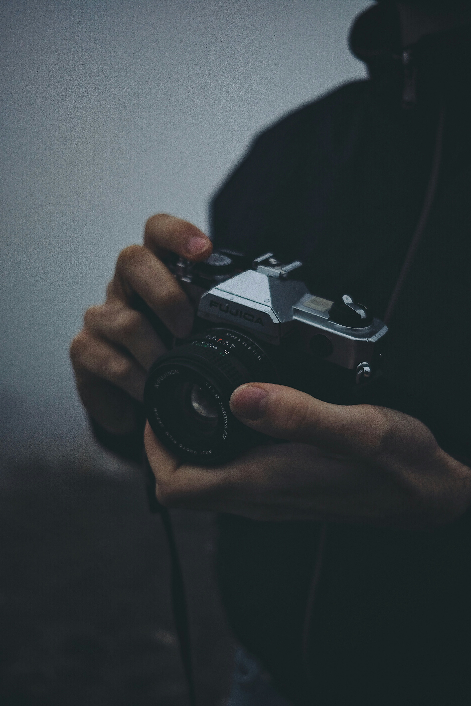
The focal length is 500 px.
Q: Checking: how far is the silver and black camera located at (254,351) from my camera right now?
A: 25.1 cm
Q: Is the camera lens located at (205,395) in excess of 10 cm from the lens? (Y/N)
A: Y
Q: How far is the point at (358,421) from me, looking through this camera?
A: 20.1 cm
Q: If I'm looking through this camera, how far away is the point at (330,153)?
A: 30.1 cm
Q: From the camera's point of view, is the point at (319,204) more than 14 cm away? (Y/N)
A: Y
